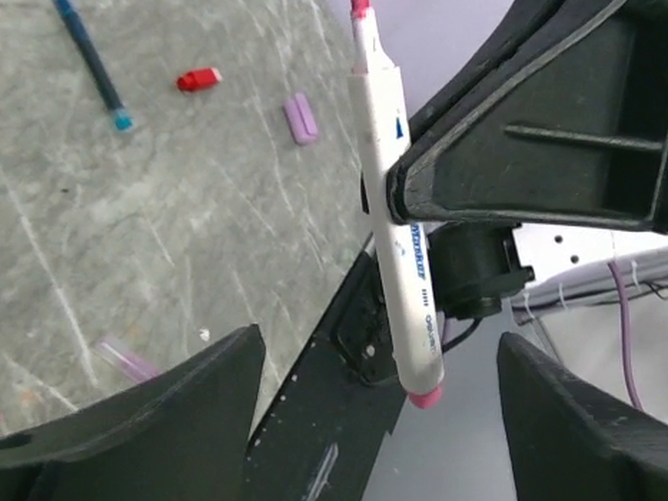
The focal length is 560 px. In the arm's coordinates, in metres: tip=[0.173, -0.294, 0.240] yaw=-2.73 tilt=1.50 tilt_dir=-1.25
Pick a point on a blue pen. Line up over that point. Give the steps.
Blue pen: at (62, 3)
Spot straight below the gripper: (379, 342)
Gap right in the picture ≈ -0.071 m
Gap up in the picture ≈ 0.265 m
Picture right, in the arm's axes = (cos(yaw), sin(yaw)) = (cos(-2.73), sin(-2.73)) = (-0.916, -0.400)
Picture up, in the arm's axes = (-sin(yaw), cos(yaw)) = (0.400, -0.916)
Move = gap right × picture right + gap up × picture up = -0.071 × (-0.916, -0.400) + 0.265 × (0.400, -0.916) = (0.171, -0.214) m
New position = tip + move = (0.173, -0.294) + (0.171, -0.214) = (0.344, -0.508) m
Length of the move = √(0.171² + (-0.214)²) = 0.274 m
Lined up to begin with (within 0.02 m)? 0.274 ≥ 0.02, so no
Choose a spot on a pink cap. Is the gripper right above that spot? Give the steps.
Pink cap: at (424, 401)
Spot straight below the gripper: (379, 342)
Gap right in the picture ≈ 0.022 m
Gap up in the picture ≈ -0.010 m
Picture right, in the arm's axes = (cos(yaw), sin(yaw)) = (cos(-2.73), sin(-2.73)) = (-0.916, -0.400)
Picture up, in the arm's axes = (-sin(yaw), cos(yaw)) = (0.400, -0.916)
Move = gap right × picture right + gap up × picture up = 0.022 × (-0.916, -0.400) + (-0.010) × (0.400, -0.916) = (-0.024, 0.000) m
New position = tip + move = (0.173, -0.294) + (-0.024, 0.000) = (0.149, -0.294) m
Length of the move = √((-0.024)² + 0.000²) = 0.024 m
Lined up (within 0.02 m)? 0.024 ≥ 0.02, so no
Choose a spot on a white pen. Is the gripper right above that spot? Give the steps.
White pen: at (376, 85)
Spot straight below the gripper: (379, 342)
Gap right in the picture ≈ -0.042 m
Gap up in the picture ≈ 0.038 m
Picture right, in the arm's axes = (cos(yaw), sin(yaw)) = (cos(-2.73), sin(-2.73)) = (-0.916, -0.400)
Picture up, in the arm's axes = (-sin(yaw), cos(yaw)) = (0.400, -0.916)
Move = gap right × picture right + gap up × picture up = -0.042 × (-0.916, -0.400) + 0.038 × (0.400, -0.916) = (0.054, -0.018) m
New position = tip + move = (0.173, -0.294) + (0.054, -0.018) = (0.227, -0.312) m
Length of the move = √(0.054² + (-0.018)²) = 0.057 m
Lined up (within 0.02 m)? 0.057 ≥ 0.02, so no
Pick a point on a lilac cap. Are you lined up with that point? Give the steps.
Lilac cap: at (296, 108)
Spot straight below the gripper: (379, 342)
Gap right in the picture ≈ 0.118 m, ignoring height (the point only appears left of the landing spot because of the viewpoint)
Gap up in the picture ≈ 0.343 m
Picture right, in the arm's axes = (cos(yaw), sin(yaw)) = (cos(-2.73), sin(-2.73)) = (-0.916, -0.400)
Picture up, in the arm's axes = (-sin(yaw), cos(yaw)) = (0.400, -0.916)
Move = gap right × picture right + gap up × picture up = 0.118 × (-0.916, -0.400) + 0.343 × (0.400, -0.916) = (0.029, -0.361) m
New position = tip + move = (0.173, -0.294) + (0.029, -0.361) = (0.202, -0.655) m
Length of the move = √(0.029² + (-0.361)²) = 0.362 m
Lined up (within 0.02 m)? 0.362 ≥ 0.02, so no
